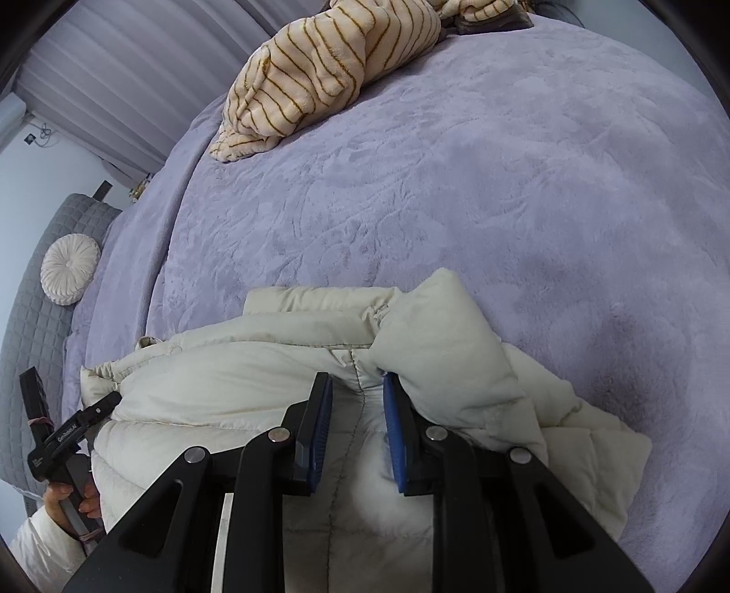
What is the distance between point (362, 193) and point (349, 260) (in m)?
0.05

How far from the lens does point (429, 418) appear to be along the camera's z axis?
0.269ft

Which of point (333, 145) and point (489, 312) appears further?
point (333, 145)

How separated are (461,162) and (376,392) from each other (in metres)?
0.13

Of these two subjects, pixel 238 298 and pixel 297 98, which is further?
pixel 297 98

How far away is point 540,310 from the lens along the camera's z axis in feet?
0.30

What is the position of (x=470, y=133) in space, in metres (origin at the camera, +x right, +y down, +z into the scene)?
(0.068, -0.107, 0.135)

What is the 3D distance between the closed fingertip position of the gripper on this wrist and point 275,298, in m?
0.06

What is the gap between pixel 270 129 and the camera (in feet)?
0.83

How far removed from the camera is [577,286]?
0.08m

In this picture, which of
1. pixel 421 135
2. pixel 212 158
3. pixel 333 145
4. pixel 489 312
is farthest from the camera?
pixel 212 158

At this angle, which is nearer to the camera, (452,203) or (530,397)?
(530,397)

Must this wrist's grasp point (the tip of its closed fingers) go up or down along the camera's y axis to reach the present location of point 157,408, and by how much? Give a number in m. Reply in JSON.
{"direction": "down", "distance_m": 0.023}

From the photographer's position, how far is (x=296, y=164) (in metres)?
0.23

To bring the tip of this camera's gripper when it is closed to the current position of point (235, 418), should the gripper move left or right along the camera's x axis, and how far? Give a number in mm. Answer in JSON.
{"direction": "left", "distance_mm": 57}

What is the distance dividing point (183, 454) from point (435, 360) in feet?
0.27

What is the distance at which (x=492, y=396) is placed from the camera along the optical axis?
0.07 meters

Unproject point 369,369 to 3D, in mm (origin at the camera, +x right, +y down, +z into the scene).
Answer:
(4, 23, 105)

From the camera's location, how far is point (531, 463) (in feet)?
0.19

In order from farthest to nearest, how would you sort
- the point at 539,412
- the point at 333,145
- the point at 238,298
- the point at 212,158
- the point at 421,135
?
the point at 212,158, the point at 333,145, the point at 238,298, the point at 421,135, the point at 539,412

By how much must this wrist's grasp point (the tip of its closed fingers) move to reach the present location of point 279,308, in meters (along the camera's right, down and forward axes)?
(-0.041, -0.037, 0.008)

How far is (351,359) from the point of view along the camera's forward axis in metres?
0.11

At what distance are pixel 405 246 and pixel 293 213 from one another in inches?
3.94

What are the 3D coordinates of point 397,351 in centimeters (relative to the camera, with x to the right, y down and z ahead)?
(1.3, 1.4, 9.2)

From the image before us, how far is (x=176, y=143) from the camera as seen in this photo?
1.21 metres

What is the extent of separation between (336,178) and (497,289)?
0.14m

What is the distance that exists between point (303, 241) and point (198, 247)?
0.17m
